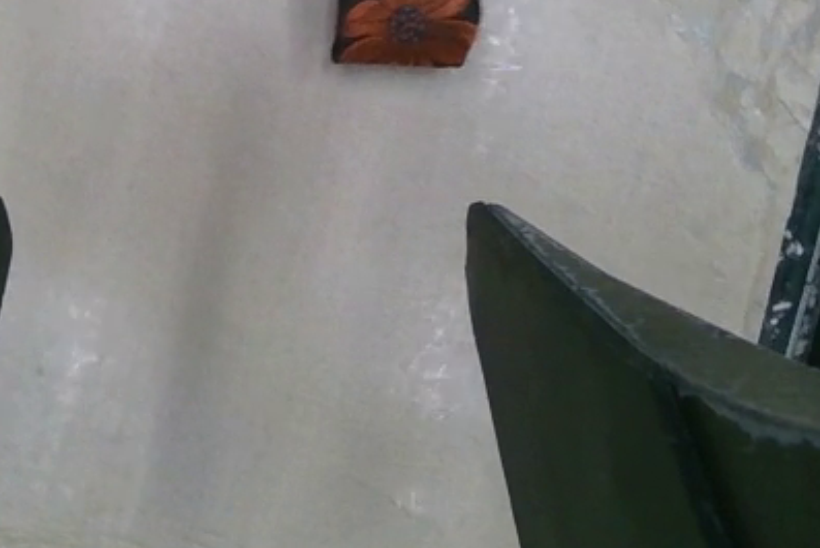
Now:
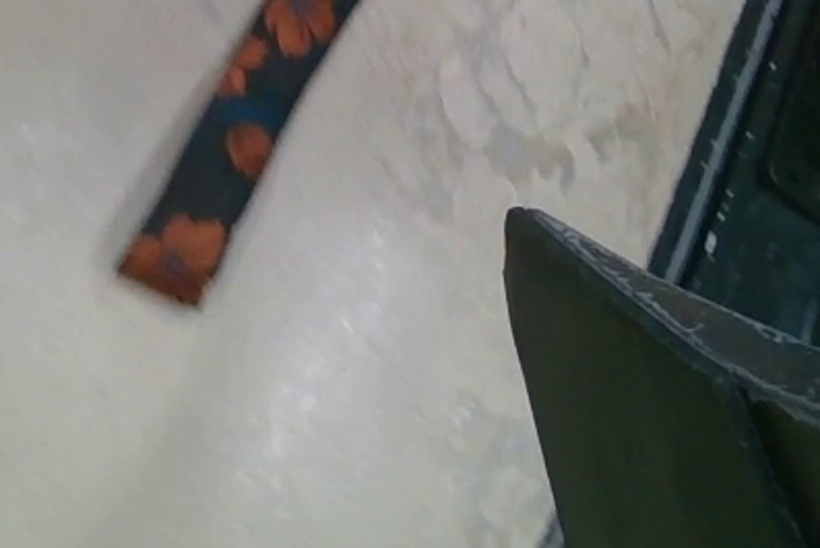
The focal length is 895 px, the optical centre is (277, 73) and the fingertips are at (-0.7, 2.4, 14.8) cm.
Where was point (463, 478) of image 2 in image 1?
[693, 31]
